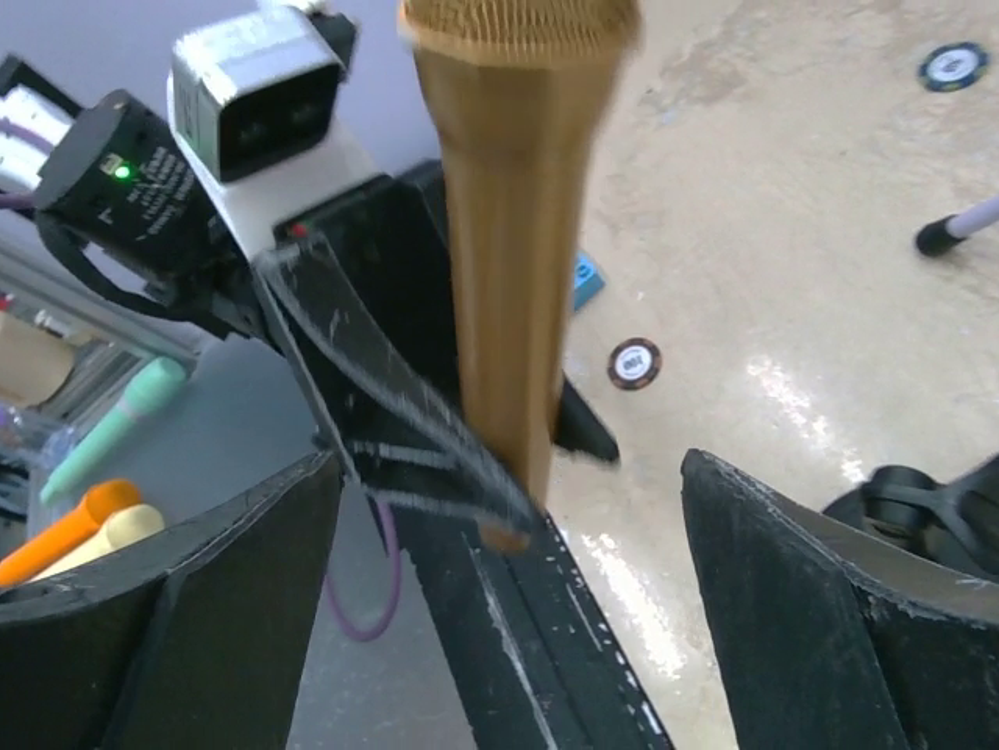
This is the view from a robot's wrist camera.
### Lateral shift needed to align the end effector with the gold microphone seen at (520,58)? Answer in centimetres.
0.4 right

### Along the approach axis only, how far from the fingertips to the gold microphone seen at (520,58)? Answer in centimetres. Digits only.
4.7

